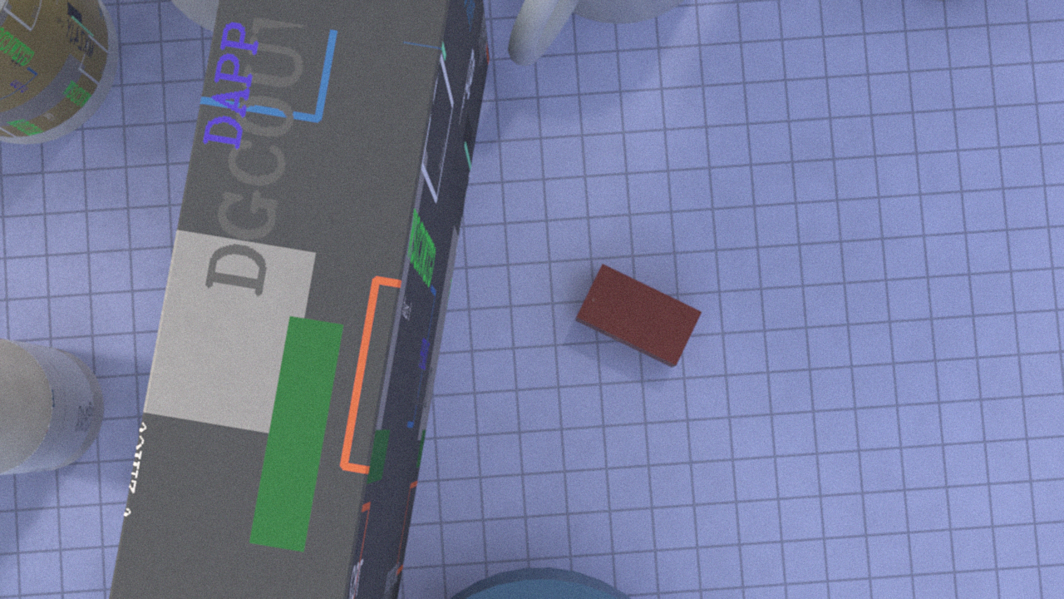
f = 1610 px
how far away is pixel 352,12 from the camera in this shot
Give it in millimetres. Answer in JSON.
=> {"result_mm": 413}
Pixel 5,343 — depth, in millimetres? Answer in JSON.
=> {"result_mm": 527}
Is pixel 43,388 nearer the camera than pixel 224,423, or is it the reverse? Answer in JSON.
=> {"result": "pixel 224,423"}
If I drew a straight line from pixel 480,483 to the block seen at 638,316, how long would it be, in millimetres? Answer in JSON.
=> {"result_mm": 86}
What's the spatial distance between pixel 352,12 and pixel 224,423, in millimetres? Answer in JSON.
=> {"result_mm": 109}
